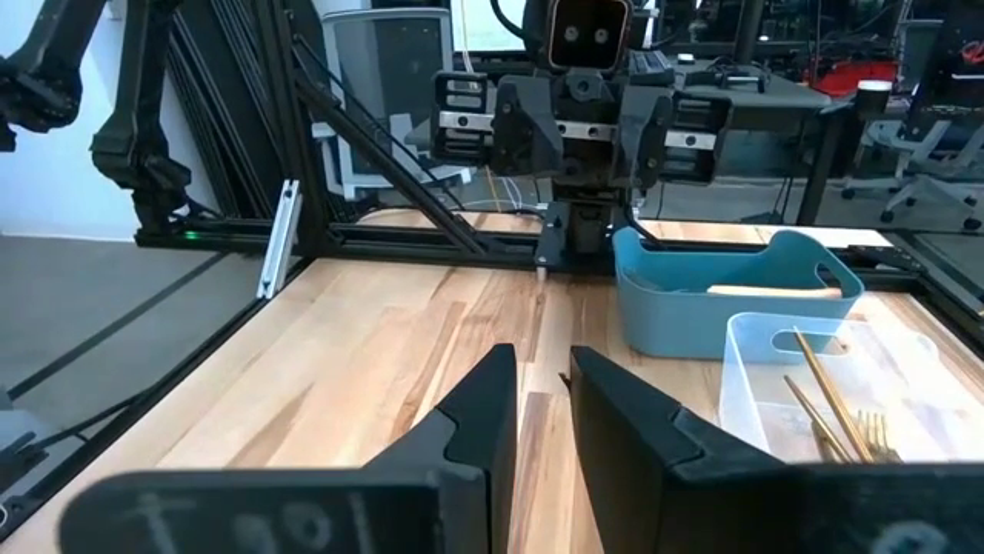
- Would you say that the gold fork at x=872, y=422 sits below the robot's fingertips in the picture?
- Yes.
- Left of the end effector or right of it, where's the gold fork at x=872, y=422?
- For the gold fork at x=872, y=422, it's right.
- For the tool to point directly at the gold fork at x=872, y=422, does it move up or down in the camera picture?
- Needs to go down.
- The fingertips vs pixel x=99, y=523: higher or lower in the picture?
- The fingertips are higher in the picture.
